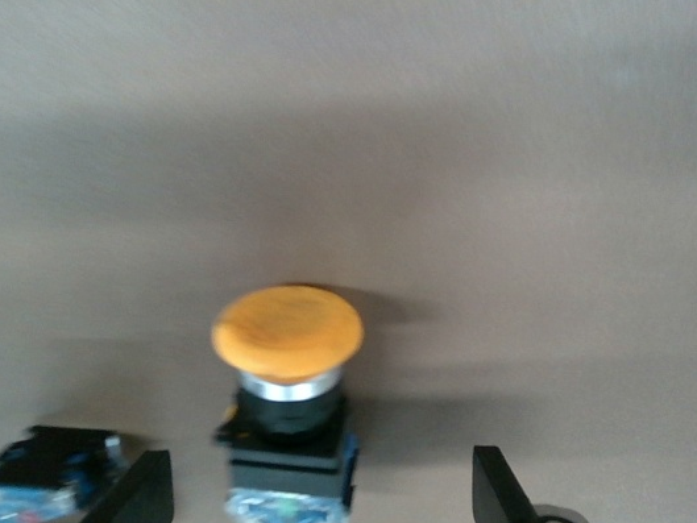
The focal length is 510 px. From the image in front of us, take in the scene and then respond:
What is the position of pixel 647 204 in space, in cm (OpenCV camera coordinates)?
(7.8, -1.5, 13.1)

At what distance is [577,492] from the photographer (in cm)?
16.9

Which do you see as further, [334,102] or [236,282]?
[236,282]

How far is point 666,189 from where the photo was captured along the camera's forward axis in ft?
0.42

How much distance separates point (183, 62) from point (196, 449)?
0.13 meters

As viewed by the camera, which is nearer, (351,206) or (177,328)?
(351,206)

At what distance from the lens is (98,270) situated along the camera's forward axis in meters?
0.16

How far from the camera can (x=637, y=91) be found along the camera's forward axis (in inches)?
4.76

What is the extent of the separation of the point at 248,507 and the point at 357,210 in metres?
0.09

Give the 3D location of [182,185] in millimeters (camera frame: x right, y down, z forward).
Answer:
(-47, -22, 145)

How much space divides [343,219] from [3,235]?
10.6 centimetres

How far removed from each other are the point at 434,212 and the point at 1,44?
0.12 m

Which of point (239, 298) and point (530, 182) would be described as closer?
point (530, 182)

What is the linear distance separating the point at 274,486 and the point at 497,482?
6.1 centimetres

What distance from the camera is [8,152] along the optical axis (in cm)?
14.7

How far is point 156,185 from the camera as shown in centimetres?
14.5

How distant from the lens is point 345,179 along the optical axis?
0.14 metres

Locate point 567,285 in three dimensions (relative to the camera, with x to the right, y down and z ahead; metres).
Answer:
(0.061, 0.007, 0.142)

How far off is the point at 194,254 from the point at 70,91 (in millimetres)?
55

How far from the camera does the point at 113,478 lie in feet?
0.60

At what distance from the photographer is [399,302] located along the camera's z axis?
0.15 meters
